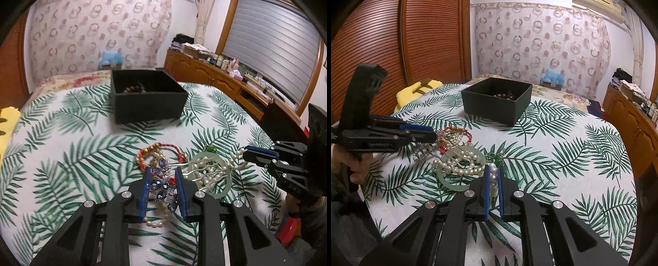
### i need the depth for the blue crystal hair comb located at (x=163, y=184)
about 113 mm

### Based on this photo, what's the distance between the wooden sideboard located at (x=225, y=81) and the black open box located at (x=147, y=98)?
about 1361 mm

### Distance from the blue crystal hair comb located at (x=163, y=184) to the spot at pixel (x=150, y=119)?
about 134 mm

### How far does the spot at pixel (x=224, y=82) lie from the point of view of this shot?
about 1190 mm

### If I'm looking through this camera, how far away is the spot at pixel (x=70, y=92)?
about 239 mm

